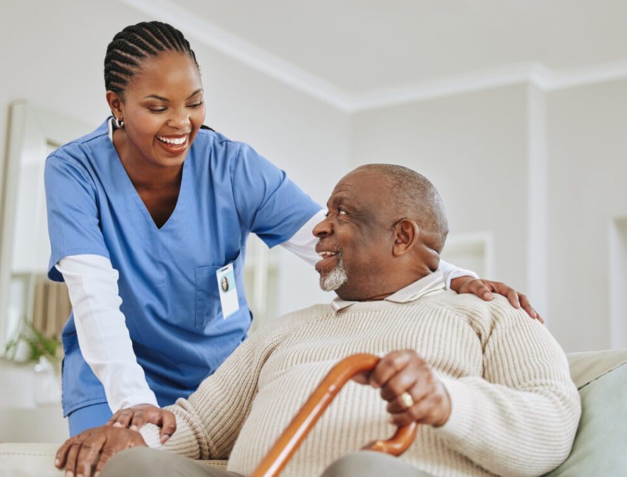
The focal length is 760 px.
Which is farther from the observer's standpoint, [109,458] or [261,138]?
[261,138]

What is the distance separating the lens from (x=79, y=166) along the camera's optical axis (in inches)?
63.3

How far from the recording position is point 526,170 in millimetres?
5014

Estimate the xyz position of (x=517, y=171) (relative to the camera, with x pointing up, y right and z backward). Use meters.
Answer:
(0.45, 1.36, -5.06)

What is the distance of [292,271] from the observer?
201 inches

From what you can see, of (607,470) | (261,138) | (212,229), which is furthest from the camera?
(261,138)

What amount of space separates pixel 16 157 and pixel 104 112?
2.10ft

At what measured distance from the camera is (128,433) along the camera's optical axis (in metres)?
1.20

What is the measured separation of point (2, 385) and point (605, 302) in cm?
355

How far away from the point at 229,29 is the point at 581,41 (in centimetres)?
217

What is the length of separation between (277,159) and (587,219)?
2062 millimetres

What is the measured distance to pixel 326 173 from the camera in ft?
18.2

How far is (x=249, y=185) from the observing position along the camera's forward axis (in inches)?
68.8

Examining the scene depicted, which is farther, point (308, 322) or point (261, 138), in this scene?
point (261, 138)

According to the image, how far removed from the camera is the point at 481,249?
5254 millimetres

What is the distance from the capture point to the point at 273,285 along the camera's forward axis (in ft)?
16.0

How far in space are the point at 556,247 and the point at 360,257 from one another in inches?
154

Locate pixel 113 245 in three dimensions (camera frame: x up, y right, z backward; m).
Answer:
(-0.01, -0.43, -1.64)

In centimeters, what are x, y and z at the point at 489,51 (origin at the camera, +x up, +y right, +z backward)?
(120, 113, -489)

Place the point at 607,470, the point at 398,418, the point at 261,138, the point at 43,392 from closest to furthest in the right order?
the point at 398,418 < the point at 607,470 < the point at 43,392 < the point at 261,138

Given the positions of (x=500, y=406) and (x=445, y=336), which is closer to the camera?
(x=500, y=406)

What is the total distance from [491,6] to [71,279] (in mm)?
3447

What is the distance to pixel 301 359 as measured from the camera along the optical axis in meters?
1.32
